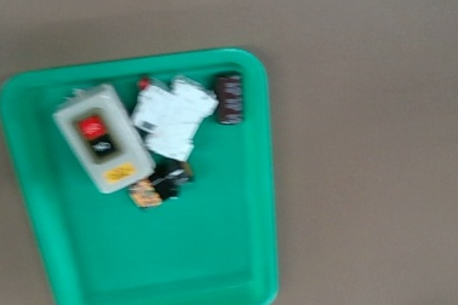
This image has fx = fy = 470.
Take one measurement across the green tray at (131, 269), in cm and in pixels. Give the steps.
Real size ≈ 26.6 cm
Edges: (26, 208), (272, 178)
Size in the image = sqrt((272 - 26)^2 + (208 - 178)^2) = 248 px
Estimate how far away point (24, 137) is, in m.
0.470
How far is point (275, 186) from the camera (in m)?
0.549
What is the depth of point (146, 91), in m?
0.454
